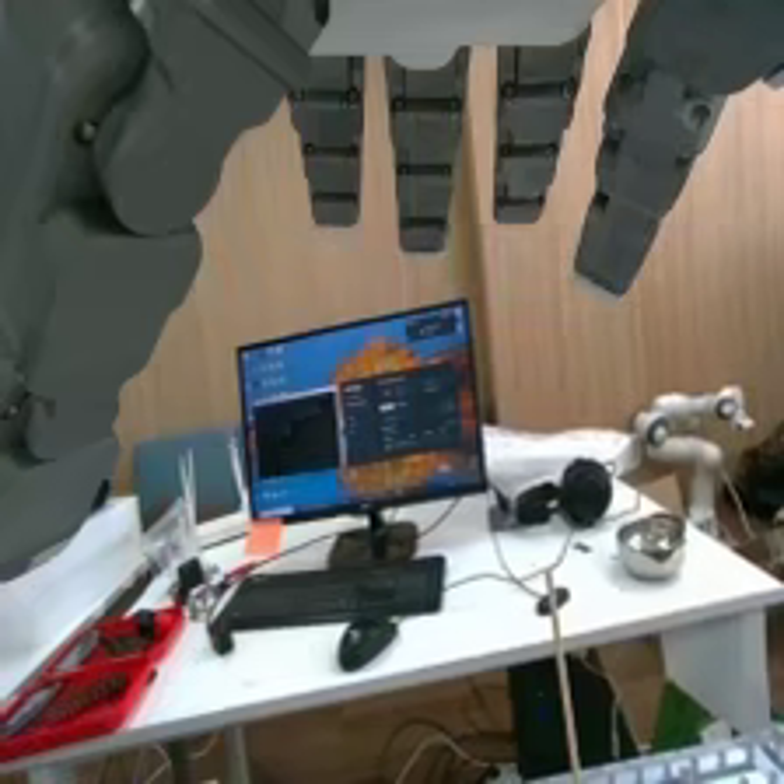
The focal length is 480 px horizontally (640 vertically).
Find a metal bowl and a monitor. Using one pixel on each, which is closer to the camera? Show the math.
Metal bowl: pixel (649, 547), depth ≈ 81.2 cm
Monitor: pixel (362, 418), depth ≈ 109.3 cm
Depths: 81.2 < 109.3
Closer: metal bowl
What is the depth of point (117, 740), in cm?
70.5
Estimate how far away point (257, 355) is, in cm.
113.3
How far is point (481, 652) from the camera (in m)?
0.72
